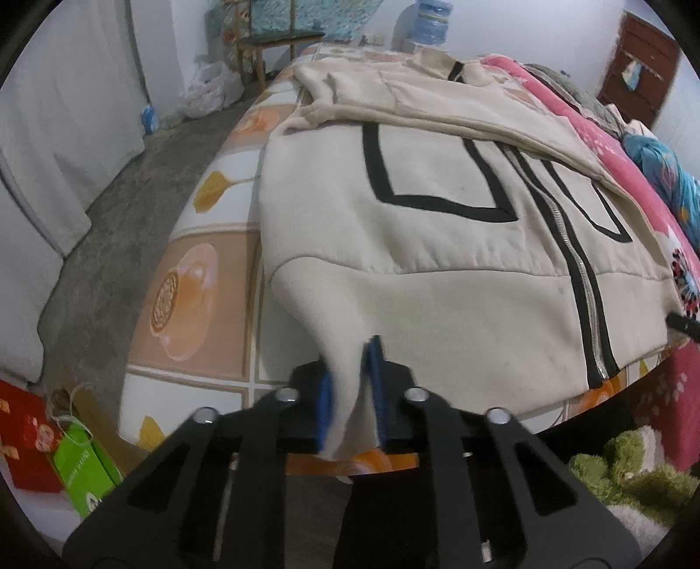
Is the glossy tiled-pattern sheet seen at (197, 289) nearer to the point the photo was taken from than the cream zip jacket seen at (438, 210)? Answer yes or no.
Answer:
yes
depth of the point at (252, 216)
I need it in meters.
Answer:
about 0.169 meters
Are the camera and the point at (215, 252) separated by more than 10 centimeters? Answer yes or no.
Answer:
yes
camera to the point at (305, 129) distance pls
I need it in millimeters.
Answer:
about 221 millimeters
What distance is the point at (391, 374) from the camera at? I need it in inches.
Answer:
about 3.6 inches
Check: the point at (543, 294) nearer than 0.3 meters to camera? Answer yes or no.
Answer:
yes
